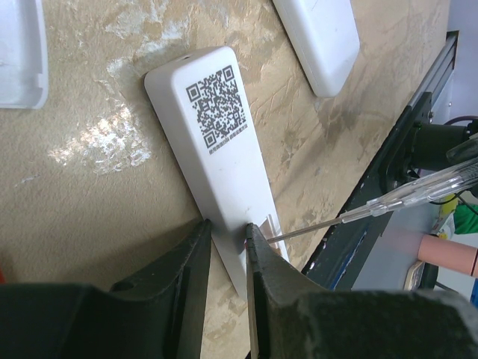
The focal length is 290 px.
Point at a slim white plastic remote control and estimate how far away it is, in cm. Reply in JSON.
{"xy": [196, 93], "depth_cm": 10.8}
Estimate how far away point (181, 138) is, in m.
0.115
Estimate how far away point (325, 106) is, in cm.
22.7
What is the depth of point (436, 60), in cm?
48.5
